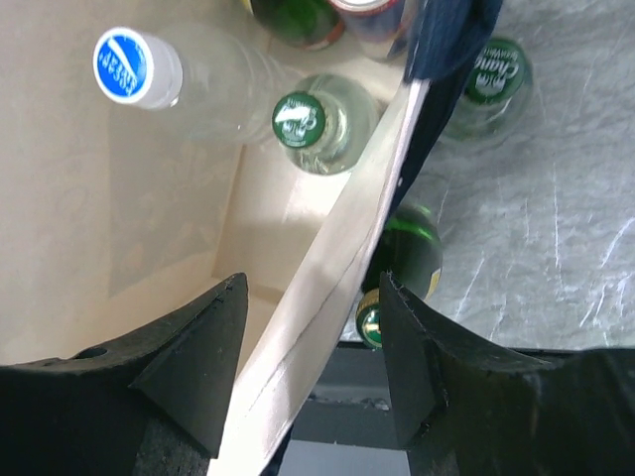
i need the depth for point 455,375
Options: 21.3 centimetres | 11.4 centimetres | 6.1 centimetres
6.1 centimetres

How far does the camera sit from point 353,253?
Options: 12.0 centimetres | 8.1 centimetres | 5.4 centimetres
12.0 centimetres

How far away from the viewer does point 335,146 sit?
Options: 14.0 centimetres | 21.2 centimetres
21.2 centimetres

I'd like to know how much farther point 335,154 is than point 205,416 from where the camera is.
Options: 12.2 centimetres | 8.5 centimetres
12.2 centimetres

